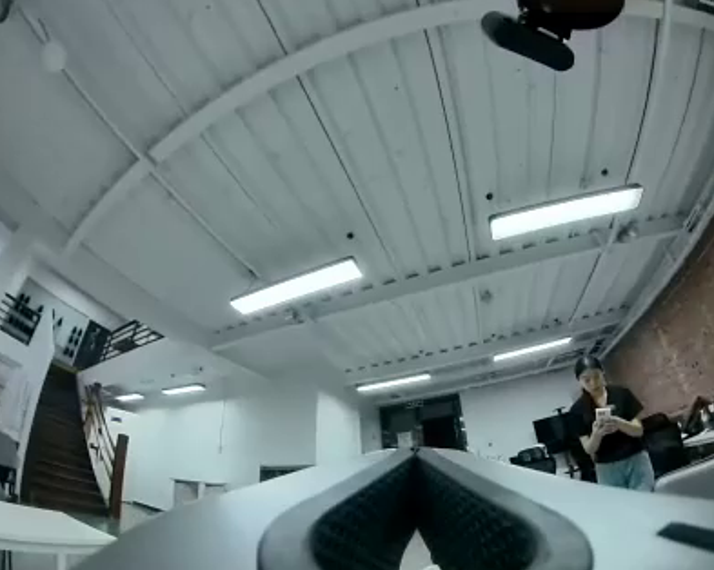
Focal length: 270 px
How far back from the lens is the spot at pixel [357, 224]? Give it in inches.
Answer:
The depth is 88.7 inches.
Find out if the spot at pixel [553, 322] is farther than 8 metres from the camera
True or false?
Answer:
False.
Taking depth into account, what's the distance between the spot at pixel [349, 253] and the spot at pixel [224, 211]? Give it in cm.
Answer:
109.7 centimetres or so.
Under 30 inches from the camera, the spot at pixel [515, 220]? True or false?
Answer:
False.
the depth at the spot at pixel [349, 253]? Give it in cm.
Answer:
Close to 251.1 centimetres.
